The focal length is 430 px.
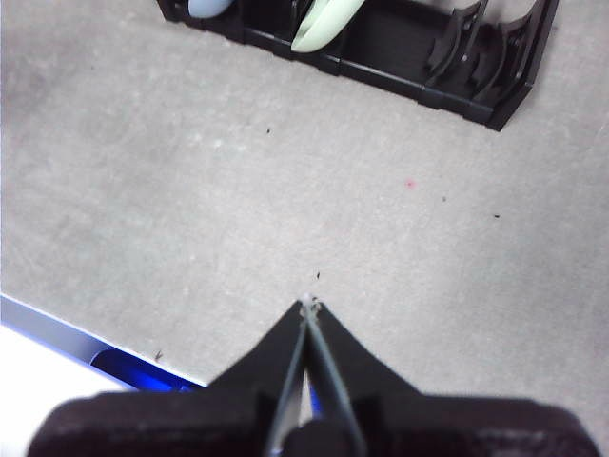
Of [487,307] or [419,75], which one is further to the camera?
[419,75]

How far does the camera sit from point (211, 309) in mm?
405

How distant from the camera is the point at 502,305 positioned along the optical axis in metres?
0.40

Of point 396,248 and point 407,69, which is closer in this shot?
point 396,248

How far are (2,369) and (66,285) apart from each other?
92 mm

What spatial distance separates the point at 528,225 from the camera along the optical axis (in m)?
0.42

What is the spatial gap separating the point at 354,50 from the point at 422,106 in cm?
9.9

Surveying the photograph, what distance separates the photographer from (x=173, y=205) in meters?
0.43

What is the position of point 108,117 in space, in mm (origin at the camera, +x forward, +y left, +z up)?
(464, 219, 118)

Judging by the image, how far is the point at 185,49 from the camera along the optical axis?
0.49m

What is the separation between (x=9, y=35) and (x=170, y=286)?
366 millimetres

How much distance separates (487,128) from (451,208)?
0.10 meters

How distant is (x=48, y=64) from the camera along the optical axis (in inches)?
19.09

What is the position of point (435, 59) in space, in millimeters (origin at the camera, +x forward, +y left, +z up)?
(469, -134, 183)

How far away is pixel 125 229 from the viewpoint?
0.43m

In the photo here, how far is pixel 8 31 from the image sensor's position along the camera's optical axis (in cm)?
49.9
